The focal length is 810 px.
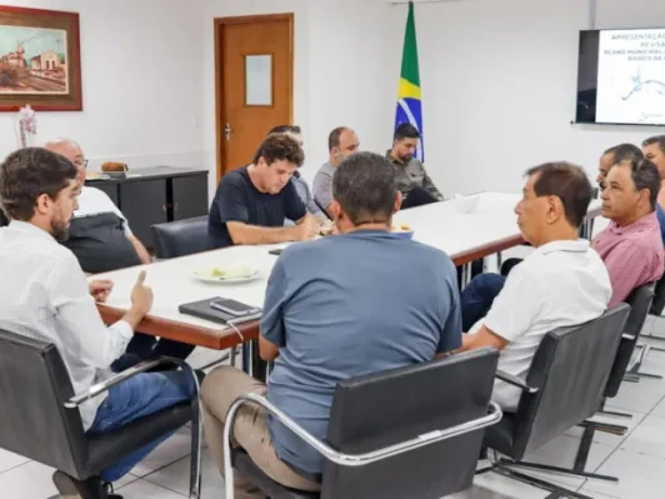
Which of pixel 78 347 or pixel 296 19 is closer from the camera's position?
pixel 78 347

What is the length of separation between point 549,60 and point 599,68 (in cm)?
48

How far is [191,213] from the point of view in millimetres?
7164

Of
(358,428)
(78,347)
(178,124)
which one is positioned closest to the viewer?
(358,428)

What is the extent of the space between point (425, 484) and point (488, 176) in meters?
6.11

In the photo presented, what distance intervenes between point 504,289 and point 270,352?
741 millimetres

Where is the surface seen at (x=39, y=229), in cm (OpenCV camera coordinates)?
(-78, -5, 217)

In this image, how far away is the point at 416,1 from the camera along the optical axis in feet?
25.7

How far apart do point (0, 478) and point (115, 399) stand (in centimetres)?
94

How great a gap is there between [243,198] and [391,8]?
498cm

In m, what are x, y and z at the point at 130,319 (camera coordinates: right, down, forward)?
(-0.57, 0.20, 2.31)

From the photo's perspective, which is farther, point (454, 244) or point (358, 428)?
point (454, 244)

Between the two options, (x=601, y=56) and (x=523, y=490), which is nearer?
(x=523, y=490)

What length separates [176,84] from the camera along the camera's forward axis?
7605 mm

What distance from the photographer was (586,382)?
8.04 ft

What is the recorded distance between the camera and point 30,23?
620cm

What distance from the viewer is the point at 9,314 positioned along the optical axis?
2.06 metres

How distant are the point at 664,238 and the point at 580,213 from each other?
139 centimetres

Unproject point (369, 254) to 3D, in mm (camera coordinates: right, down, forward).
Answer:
(86, 12, 1894)

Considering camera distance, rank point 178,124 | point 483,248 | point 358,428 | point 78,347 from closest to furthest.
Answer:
1. point 358,428
2. point 78,347
3. point 483,248
4. point 178,124

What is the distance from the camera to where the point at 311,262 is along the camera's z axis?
1885 millimetres

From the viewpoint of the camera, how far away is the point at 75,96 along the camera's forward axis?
21.6ft

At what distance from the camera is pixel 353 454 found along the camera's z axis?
1781mm
